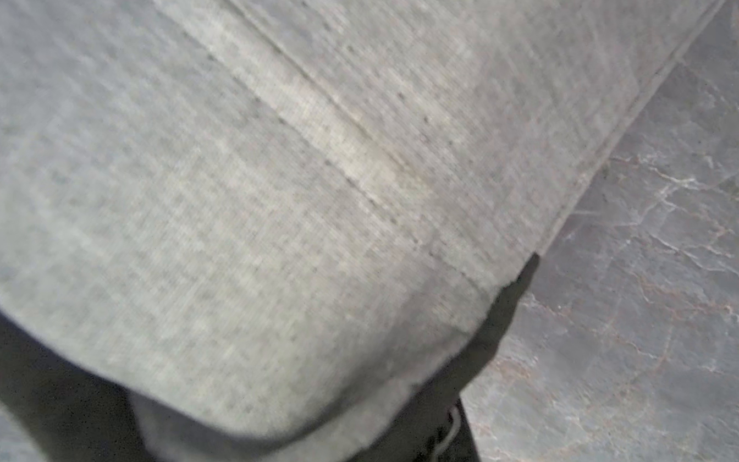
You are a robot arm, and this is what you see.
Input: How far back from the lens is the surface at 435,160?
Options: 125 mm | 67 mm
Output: 67 mm
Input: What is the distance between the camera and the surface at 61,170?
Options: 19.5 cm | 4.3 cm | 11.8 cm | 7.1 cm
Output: 7.1 cm
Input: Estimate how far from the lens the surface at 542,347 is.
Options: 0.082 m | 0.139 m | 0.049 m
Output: 0.139 m
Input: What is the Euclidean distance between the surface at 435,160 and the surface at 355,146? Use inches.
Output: 0.6 in
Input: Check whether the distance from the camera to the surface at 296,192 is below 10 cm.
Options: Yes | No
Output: Yes
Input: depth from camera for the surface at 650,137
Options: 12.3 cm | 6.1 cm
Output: 12.3 cm
